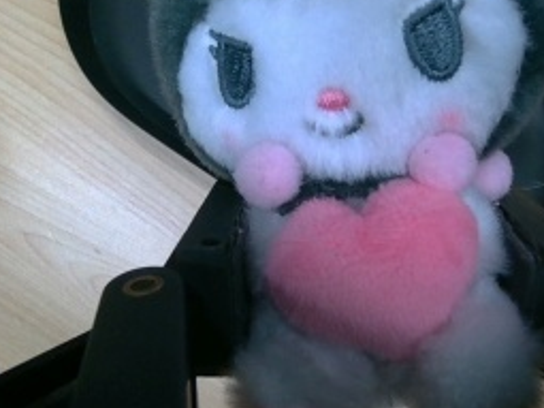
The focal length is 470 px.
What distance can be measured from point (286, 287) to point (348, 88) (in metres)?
0.033

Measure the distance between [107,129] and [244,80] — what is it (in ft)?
0.708

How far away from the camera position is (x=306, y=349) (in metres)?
0.076

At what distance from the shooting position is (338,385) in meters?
0.073

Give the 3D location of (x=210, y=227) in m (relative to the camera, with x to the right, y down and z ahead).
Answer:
(-0.011, 0.004, 0.084)

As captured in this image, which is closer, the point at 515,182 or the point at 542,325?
the point at 542,325

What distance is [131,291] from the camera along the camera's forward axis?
0.240ft

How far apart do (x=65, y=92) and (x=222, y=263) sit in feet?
0.773

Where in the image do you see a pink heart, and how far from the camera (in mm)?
(376, 274), 70 mm

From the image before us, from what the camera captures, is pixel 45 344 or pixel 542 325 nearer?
pixel 542 325

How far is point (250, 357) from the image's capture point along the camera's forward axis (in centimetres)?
7.9

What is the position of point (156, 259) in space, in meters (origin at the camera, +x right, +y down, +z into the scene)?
(-0.064, 0.031, 0.274)

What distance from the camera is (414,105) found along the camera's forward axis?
71mm

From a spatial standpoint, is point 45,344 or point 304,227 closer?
point 304,227

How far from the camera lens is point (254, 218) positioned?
0.085 meters

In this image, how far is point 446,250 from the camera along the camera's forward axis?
0.070 meters

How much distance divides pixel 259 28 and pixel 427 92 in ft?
0.093

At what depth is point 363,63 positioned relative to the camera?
7.0 centimetres
